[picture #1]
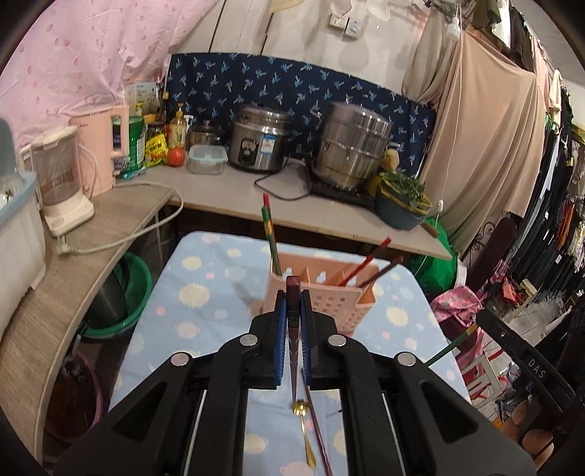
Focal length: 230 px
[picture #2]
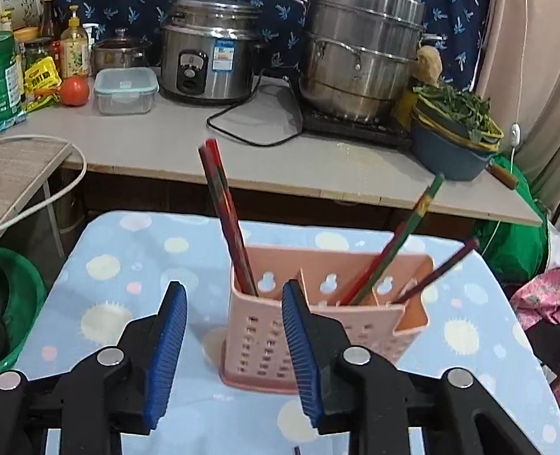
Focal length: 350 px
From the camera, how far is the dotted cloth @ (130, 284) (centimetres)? 40.5
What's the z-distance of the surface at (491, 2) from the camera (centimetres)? 79.9
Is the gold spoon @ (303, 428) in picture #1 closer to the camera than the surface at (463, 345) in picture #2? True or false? true
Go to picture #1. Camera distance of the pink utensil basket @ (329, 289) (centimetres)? 30.4
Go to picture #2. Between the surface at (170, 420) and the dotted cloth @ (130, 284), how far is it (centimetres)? 18.5
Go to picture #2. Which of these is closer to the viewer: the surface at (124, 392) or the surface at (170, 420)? surface at (124, 392)
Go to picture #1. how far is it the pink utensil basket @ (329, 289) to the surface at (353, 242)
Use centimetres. 55.9
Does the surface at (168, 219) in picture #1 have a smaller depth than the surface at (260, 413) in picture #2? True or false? false
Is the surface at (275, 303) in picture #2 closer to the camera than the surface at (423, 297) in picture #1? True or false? true
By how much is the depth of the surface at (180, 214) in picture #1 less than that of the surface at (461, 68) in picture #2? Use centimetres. 18.5
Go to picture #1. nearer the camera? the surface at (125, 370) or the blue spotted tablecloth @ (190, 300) surface at (125, 370)
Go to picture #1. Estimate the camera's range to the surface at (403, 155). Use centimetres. 101.6
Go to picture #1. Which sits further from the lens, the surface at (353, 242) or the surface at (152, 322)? surface at (353, 242)
